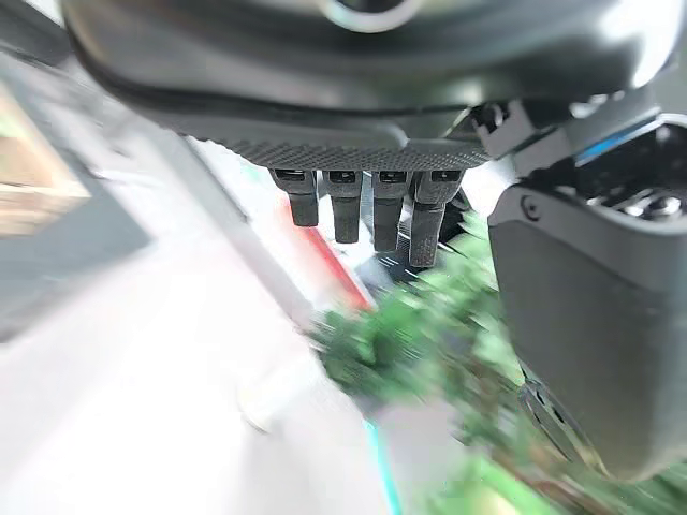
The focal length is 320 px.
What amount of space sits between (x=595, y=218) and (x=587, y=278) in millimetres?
11

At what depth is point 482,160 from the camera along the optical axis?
0.239ft

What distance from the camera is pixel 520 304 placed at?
73 mm

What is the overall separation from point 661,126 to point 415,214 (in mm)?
116

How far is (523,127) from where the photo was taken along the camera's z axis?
5.3 cm

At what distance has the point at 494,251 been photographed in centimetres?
7.6

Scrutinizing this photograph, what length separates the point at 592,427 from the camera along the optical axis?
0.07m

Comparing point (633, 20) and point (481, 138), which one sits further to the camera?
point (481, 138)

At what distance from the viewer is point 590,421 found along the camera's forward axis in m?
0.07

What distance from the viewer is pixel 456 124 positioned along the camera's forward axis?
5.6 cm

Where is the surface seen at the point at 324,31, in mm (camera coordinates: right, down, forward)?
(-5, -30, 42)

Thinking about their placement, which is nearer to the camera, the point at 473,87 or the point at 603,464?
the point at 473,87

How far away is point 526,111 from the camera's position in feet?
0.17

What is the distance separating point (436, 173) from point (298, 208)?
0.07 meters

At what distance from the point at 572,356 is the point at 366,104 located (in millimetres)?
61

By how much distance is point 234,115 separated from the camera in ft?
0.17

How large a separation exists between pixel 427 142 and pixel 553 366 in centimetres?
5.4

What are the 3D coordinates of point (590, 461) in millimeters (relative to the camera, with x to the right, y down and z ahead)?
(54, 46, 76)

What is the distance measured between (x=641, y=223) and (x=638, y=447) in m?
0.04

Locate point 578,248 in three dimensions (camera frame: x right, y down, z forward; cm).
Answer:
(3.6, -0.3, 5.4)
